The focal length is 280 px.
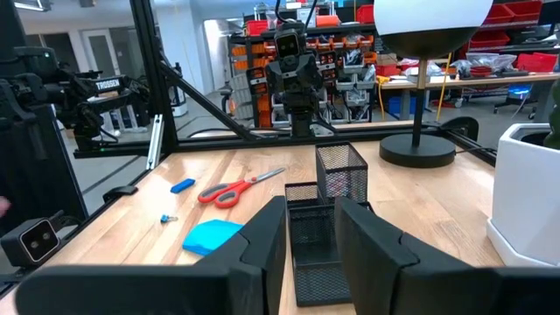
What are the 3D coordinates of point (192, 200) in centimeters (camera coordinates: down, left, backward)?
(7.5, 15.9, -50.4)

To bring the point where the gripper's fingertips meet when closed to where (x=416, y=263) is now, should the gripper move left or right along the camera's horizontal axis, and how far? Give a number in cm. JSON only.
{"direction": "right", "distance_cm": 1.7}

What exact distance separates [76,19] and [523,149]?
5.516m

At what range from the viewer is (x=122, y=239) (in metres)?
0.409

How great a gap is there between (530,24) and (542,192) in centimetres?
447.4

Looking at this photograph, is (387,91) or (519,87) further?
(519,87)

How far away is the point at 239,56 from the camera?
2.574 metres

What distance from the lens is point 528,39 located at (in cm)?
336.6

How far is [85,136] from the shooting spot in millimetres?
768

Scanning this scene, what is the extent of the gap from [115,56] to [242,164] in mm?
5025

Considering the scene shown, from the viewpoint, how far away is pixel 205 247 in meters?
0.359

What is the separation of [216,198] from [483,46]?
13.664 feet

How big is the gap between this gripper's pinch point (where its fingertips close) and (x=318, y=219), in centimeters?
26.0

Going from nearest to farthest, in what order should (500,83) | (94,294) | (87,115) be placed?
1. (94,294)
2. (87,115)
3. (500,83)

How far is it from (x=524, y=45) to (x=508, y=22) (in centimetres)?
54.9

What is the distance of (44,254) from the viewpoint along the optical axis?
37.2 cm

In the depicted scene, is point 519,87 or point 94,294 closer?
point 94,294

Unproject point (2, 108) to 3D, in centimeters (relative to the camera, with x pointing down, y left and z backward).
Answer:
(-9.7, 53.7, -54.0)

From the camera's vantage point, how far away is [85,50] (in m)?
4.343

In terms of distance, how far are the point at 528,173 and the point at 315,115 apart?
530 mm

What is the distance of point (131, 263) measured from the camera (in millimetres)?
357

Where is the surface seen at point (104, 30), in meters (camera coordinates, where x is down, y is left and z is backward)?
(-2.026, 2.793, -4.426)

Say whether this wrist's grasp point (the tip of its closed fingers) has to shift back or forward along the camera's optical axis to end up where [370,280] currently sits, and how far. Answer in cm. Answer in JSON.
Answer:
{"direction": "back", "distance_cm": 3.7}

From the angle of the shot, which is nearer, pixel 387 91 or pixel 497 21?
pixel 387 91

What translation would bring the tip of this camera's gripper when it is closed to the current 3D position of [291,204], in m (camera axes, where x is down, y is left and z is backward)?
(0.055, -0.006, -0.347)

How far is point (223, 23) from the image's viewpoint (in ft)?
15.579

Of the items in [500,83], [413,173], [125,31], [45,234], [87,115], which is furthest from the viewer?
[125,31]
